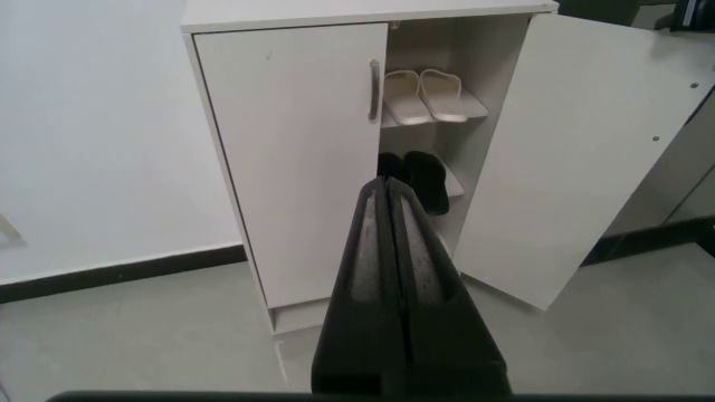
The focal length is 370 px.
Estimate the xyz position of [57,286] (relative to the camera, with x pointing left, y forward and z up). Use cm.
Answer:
(76.7, 93.8, -20.8)

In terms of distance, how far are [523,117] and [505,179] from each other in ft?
0.409

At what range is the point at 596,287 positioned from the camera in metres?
1.055

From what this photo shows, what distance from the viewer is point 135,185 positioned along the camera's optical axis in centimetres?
80.9

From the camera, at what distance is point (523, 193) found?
2.202ft

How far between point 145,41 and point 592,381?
1200 mm

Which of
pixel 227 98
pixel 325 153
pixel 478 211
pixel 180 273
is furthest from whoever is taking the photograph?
pixel 180 273

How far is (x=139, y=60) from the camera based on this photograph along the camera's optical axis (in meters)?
0.644

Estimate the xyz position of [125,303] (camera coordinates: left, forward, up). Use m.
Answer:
(0.597, 0.947, -0.254)

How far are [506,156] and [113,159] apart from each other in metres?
0.776

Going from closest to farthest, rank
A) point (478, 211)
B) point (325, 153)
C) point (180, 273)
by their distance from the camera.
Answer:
point (325, 153), point (478, 211), point (180, 273)

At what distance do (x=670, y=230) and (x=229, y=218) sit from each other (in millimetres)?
1374

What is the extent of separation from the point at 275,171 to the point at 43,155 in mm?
525

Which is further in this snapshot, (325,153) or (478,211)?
(478,211)

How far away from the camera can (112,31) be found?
60.7 centimetres

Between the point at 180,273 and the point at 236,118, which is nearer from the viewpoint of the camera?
the point at 236,118

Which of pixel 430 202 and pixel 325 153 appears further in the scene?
pixel 430 202

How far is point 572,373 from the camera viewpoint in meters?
0.883

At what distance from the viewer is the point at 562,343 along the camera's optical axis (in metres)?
0.935

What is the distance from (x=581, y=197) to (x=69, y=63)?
0.902 m

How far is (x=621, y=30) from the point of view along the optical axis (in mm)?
465

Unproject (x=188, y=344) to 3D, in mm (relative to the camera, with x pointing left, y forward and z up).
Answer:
(405, 884, -337)

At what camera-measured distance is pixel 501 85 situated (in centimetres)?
61.5
